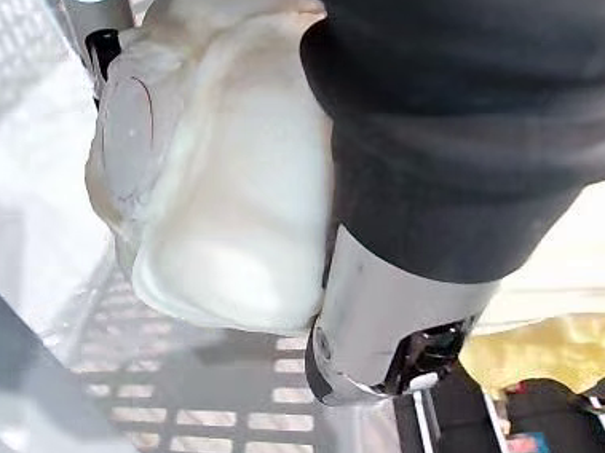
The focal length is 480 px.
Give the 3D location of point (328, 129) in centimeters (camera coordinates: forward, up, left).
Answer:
(7.3, 1.5, -0.4)

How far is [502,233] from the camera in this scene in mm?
72

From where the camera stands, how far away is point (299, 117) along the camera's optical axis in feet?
0.24

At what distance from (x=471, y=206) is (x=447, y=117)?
0.01 meters

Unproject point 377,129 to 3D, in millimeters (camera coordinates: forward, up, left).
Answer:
(64, 13, -10)

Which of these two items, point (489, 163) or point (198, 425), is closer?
point (489, 163)

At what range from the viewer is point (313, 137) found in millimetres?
73

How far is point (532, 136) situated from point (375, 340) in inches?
1.49

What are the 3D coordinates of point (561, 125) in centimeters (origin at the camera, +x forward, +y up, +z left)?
(6.2, 1.2, -3.1)

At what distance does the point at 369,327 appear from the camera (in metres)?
0.08

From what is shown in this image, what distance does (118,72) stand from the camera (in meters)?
0.09

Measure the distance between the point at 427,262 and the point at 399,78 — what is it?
0.091 ft

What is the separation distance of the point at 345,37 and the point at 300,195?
0.93 inches

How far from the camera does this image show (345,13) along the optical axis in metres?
0.06

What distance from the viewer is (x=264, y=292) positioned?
79 mm

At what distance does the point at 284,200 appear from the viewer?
74mm

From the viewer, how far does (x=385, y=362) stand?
0.08m

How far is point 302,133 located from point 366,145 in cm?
1.1

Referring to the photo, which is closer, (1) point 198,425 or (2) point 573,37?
(2) point 573,37

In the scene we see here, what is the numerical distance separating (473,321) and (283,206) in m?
0.03
